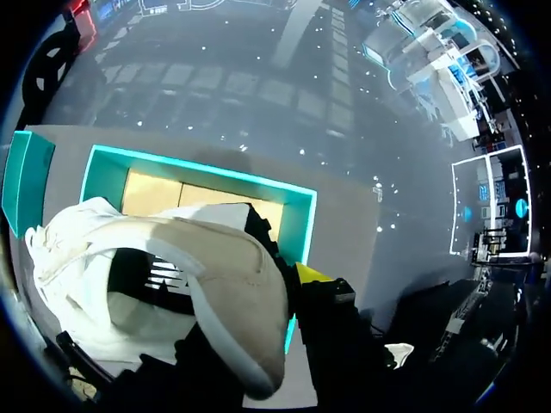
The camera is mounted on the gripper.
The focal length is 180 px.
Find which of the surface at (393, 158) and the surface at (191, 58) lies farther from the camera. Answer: the surface at (393, 158)
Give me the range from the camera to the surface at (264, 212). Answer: 36.7 centimetres
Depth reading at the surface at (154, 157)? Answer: 19.9 centimetres
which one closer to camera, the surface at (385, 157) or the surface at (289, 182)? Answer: the surface at (289, 182)
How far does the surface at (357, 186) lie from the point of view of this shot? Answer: 45.1 centimetres
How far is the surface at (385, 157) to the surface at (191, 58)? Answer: 65.5 centimetres
